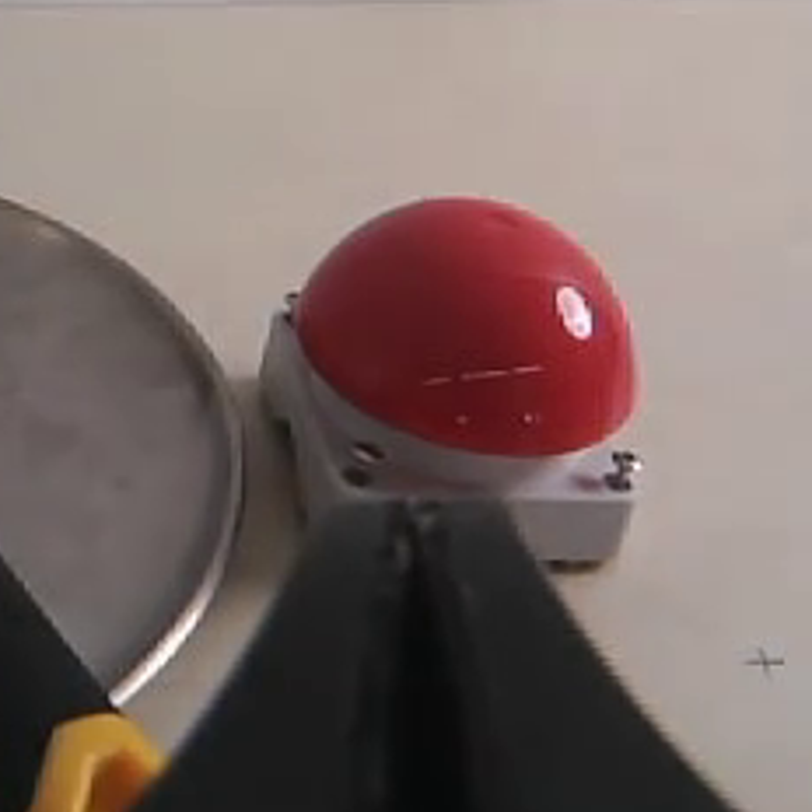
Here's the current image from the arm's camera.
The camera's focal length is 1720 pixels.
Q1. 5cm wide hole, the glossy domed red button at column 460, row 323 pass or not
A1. No

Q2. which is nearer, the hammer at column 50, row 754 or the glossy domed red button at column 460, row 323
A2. Should be the hammer.

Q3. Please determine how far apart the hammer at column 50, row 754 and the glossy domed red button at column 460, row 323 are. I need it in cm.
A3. Roughly 16.5cm.

